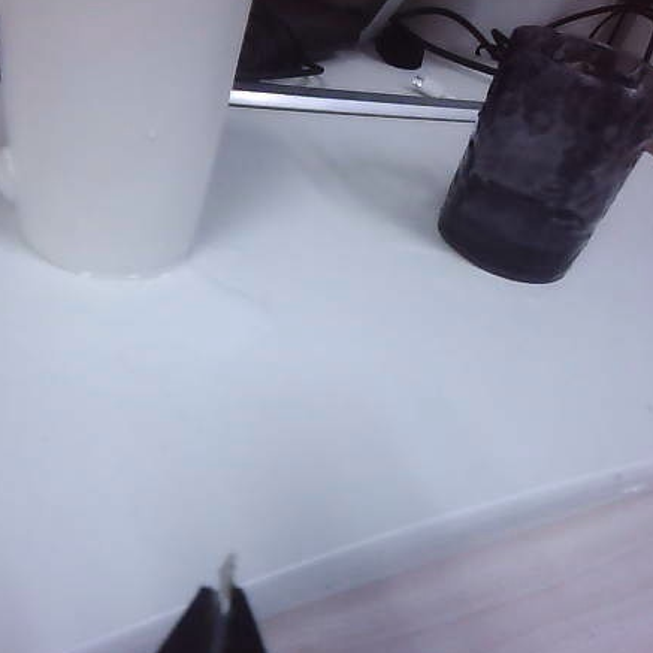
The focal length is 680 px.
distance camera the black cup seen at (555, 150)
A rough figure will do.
288 millimeters

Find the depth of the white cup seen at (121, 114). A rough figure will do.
216 millimeters

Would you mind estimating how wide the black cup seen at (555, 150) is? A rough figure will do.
69 millimeters

